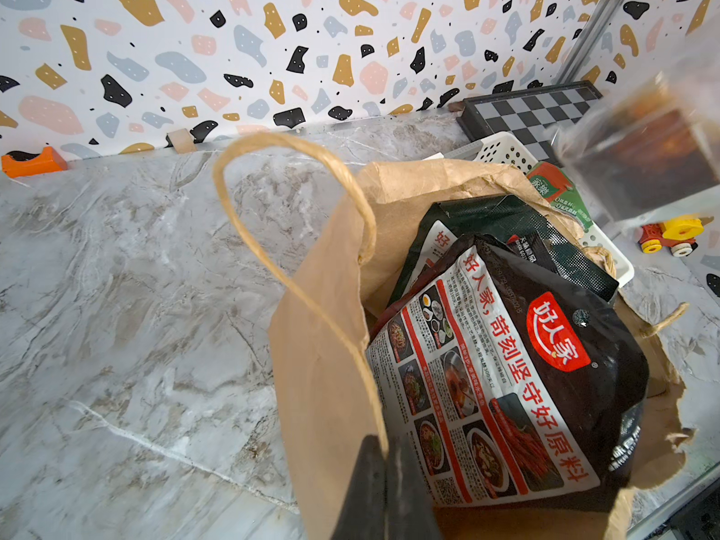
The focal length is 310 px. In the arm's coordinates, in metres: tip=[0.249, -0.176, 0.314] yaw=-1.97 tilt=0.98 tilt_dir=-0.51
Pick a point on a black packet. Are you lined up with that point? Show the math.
Black packet: pixel (499, 216)
Going straight down, the gripper lands at: (347, 456)
Gap right in the picture: about 0.097 m
Gap up in the picture: about 0.151 m
Picture right, in the arm's axes = (cos(yaw), sin(yaw)) = (cos(-1.97), sin(-1.97)) = (-0.389, -0.921)
Picture up, in the arm's axes = (-sin(yaw), cos(yaw)) = (0.921, -0.389)
Move = gap right * picture right + gap up * picture up = 0.097 * (-0.389, -0.921) + 0.151 * (0.921, -0.389) = (0.101, -0.148) m
Goal = tip + move = (0.249, -0.176) + (0.101, -0.148) = (0.350, -0.324) m
Length of the move = sqrt(0.101^2 + (-0.148)^2) = 0.179 m
Lined up (within 0.02 m)? 0.179 >= 0.02, so no
